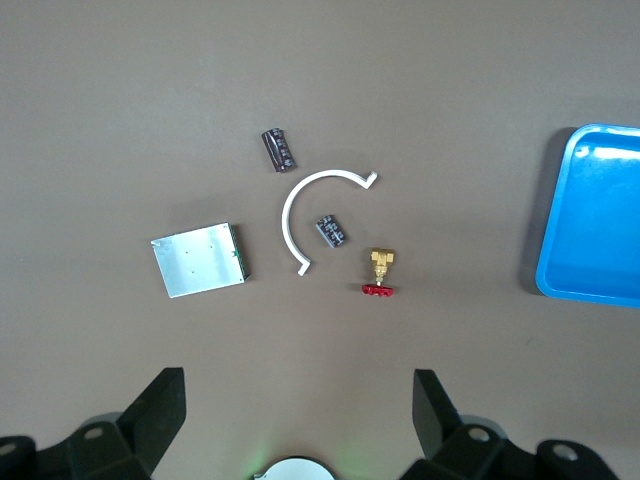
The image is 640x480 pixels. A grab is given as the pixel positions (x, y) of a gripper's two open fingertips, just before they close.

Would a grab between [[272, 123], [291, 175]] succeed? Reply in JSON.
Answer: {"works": true}

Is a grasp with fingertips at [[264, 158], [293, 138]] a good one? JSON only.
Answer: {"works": true}

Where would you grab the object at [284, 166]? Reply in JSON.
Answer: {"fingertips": [[265, 156], [294, 144]]}

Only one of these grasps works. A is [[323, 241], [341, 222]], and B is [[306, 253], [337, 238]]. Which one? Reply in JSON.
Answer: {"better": "A", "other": "finger_hits_object"}

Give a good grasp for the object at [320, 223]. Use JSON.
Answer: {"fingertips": [[318, 239], [343, 222]]}

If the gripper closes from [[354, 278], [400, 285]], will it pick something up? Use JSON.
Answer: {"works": true}

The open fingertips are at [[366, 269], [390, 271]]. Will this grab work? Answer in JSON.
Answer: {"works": true}

